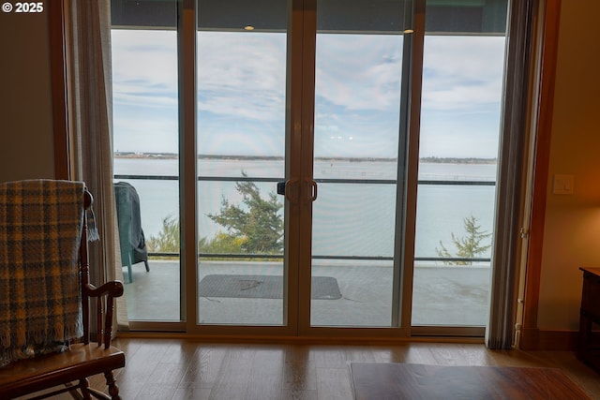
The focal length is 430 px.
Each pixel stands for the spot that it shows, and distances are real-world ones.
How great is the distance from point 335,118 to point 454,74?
2.72 ft

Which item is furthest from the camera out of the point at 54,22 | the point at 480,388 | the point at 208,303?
the point at 208,303

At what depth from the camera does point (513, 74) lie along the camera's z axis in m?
2.57

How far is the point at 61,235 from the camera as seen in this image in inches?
74.6

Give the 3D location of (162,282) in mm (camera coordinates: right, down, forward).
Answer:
(-943, 566, 2930)

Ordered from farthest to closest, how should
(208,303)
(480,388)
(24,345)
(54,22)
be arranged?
(208,303), (54,22), (24,345), (480,388)

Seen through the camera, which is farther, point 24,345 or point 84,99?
point 84,99

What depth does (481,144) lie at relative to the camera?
284 cm

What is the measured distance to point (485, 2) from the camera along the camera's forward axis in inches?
107

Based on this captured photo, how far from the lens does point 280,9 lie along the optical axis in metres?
2.70

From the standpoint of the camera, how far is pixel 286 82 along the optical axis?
108 inches

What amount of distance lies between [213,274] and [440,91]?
1944 mm

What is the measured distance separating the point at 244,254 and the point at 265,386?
90 centimetres

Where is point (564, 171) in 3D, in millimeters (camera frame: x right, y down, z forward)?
(1626, -173, 2619)

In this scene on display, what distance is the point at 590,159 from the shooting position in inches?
103

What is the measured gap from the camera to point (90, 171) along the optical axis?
2658 millimetres

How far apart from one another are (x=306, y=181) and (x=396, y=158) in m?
0.61

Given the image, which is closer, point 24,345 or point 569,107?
point 24,345

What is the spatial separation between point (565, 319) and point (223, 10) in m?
2.95

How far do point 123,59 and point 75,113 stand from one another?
0.48 m

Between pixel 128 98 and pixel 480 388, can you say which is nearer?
pixel 480 388

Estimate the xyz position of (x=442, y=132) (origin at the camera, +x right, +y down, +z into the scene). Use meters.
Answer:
(0.94, -0.45, 2.82)

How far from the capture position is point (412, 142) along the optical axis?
274 centimetres
